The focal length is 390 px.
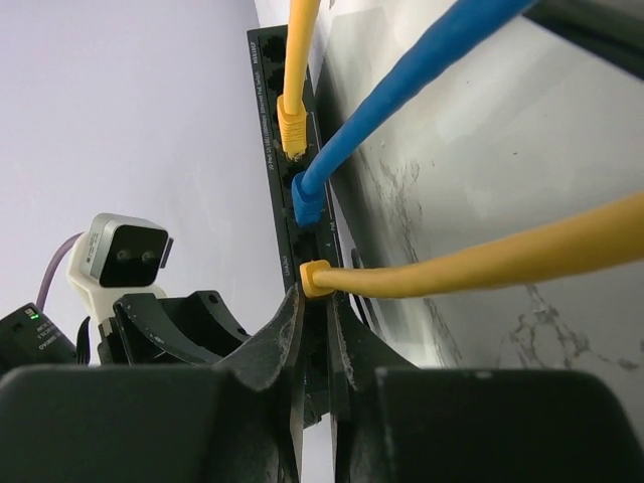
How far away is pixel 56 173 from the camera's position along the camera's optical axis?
0.453 meters

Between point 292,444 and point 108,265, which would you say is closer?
point 292,444

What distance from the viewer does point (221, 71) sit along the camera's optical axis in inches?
18.09

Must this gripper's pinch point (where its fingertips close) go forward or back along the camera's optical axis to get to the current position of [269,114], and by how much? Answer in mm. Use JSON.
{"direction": "forward", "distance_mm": 22}

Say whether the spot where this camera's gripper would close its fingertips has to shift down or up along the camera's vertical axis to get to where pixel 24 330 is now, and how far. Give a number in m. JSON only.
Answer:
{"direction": "down", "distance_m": 0.034}

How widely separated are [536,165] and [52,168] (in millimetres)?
523

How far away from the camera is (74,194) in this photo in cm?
46.3

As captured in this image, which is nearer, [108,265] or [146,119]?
[108,265]

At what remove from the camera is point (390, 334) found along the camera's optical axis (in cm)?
18.8

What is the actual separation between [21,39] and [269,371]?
1.683 feet

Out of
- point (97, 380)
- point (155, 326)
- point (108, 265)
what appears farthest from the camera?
point (108, 265)

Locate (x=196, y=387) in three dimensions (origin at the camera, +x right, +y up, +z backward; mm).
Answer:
(-10, -12, -33)

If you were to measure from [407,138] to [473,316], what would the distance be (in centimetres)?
5.2

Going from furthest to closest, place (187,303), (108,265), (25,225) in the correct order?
1. (25,225)
2. (187,303)
3. (108,265)

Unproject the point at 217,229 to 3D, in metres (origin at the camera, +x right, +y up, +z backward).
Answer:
(-0.132, 0.016, -0.510)

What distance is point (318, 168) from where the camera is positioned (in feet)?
0.376

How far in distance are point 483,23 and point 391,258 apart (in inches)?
4.34

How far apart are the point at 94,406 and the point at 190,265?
0.507 m

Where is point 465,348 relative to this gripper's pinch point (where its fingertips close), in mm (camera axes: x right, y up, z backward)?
(43, -9, 39)

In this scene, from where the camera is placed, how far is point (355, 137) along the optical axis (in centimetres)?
9.0

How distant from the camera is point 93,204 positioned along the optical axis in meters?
0.471

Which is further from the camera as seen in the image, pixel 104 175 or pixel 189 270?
pixel 189 270

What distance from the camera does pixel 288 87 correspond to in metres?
0.126

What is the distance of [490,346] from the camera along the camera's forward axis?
9.6cm

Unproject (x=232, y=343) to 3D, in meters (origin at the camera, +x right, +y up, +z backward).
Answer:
(-0.053, -0.062, -0.240)

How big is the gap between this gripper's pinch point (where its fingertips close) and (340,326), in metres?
0.047

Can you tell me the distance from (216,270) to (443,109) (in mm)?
471
